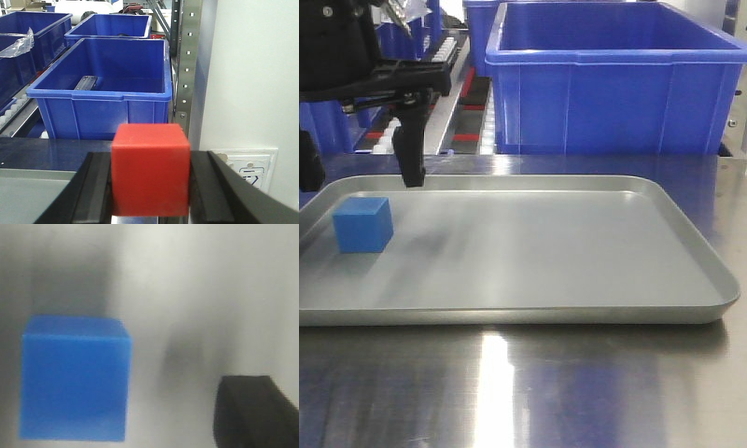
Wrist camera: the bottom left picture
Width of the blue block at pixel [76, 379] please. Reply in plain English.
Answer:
The width of the blue block at pixel [76, 379] is 1.3 in.
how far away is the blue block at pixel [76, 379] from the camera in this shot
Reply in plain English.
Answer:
From the lens, the blue block at pixel [76, 379] is about 5.3 in away.
